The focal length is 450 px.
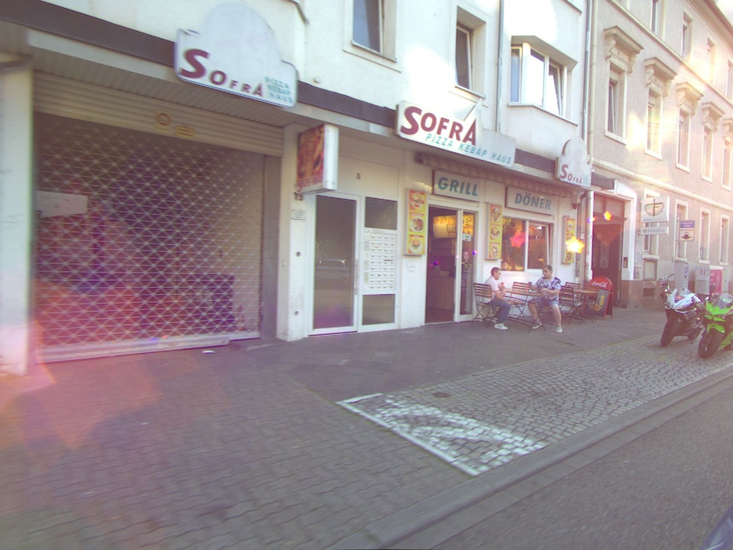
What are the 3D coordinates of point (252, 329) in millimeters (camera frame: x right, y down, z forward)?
(-1815, 831, 7368)

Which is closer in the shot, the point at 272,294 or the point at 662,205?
the point at 272,294

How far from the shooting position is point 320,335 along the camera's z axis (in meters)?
7.58

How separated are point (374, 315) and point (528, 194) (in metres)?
5.32

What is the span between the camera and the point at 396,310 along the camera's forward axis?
8.59 meters

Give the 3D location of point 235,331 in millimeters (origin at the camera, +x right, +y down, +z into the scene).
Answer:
(-2206, 915, 7832)

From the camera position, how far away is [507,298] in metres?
9.35

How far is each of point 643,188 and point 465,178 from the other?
29.5 feet

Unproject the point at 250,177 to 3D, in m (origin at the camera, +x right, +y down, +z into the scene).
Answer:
(-2.13, -1.74, 8.51)

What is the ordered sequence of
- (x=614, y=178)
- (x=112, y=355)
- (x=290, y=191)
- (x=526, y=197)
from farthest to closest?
(x=614, y=178), (x=526, y=197), (x=290, y=191), (x=112, y=355)

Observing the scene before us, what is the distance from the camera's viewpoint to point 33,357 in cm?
568

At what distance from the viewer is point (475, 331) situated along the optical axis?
28.3ft

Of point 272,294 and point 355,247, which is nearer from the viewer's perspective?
point 272,294

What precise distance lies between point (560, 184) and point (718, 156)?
13.2 m

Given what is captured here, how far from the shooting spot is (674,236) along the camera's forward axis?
651 inches

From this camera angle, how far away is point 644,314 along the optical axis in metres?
12.6

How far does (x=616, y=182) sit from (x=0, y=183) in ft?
47.3

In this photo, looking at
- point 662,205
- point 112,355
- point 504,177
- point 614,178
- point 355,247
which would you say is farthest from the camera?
point 662,205

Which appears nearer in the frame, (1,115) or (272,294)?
(1,115)

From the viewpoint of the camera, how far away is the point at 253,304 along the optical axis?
7340mm

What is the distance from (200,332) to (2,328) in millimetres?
3211

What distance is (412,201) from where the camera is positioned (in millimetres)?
8560

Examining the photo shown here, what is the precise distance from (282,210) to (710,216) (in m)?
20.4
